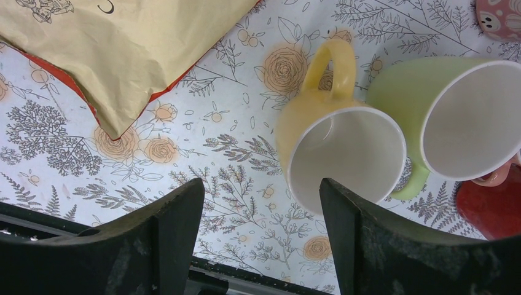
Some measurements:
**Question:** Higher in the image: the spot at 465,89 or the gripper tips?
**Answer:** the spot at 465,89

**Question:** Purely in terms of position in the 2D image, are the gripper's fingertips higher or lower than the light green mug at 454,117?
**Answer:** lower

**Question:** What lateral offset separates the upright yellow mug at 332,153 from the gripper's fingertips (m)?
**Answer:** right: 0.067 m

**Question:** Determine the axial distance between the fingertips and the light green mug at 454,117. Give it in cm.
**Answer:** 8.4 cm

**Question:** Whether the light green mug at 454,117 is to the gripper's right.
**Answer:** yep

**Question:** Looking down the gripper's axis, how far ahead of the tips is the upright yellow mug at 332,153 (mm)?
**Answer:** 79 mm

